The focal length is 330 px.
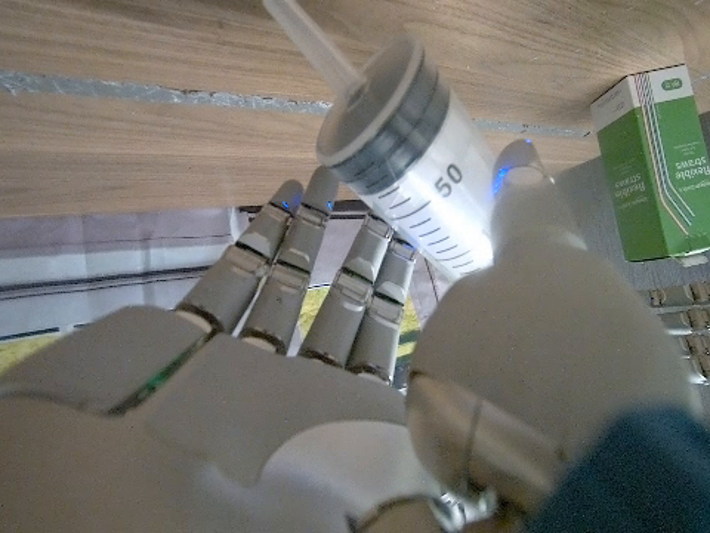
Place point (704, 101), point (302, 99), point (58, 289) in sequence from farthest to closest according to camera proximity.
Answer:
point (704, 101) → point (58, 289) → point (302, 99)

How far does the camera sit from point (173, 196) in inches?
16.80

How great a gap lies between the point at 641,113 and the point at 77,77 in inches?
20.47

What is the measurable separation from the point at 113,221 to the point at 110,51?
0.975ft

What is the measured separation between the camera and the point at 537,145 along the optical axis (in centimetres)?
54.5

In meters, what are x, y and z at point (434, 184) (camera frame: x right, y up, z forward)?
(0.028, 0.026, 0.116)

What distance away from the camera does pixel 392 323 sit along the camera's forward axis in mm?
128

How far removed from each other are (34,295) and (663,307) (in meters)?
0.65

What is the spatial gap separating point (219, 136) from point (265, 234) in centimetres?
23.9

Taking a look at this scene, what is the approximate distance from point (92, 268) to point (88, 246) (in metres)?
0.03

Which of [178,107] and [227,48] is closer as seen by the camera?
[227,48]

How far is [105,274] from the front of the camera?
1.387 ft

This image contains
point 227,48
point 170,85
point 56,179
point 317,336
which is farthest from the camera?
point 56,179

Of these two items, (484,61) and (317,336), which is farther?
(484,61)

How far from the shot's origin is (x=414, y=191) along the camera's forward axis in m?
0.12

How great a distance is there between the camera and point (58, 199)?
36.8cm

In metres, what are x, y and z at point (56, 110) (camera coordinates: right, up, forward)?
(-0.206, 0.099, 0.240)

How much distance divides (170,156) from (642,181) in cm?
51.0

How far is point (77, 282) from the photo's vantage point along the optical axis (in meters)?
0.41

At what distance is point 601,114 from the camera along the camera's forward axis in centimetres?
41.3

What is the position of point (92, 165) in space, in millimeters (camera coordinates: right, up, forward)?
(-241, 86, 316)

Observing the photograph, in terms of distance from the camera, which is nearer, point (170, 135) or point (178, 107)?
point (178, 107)

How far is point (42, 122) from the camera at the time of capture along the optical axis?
0.25 meters
